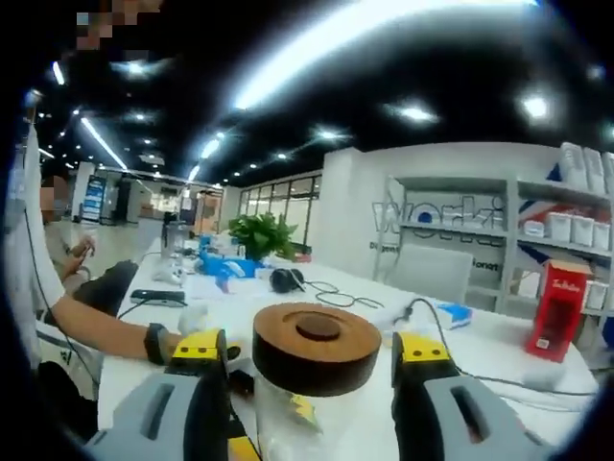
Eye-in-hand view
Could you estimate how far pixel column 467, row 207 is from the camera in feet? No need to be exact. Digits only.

7

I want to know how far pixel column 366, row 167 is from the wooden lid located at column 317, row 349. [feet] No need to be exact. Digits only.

12

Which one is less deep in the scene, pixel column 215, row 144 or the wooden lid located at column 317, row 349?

wooden lid located at column 317, row 349

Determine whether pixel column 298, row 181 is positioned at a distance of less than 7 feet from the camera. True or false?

false

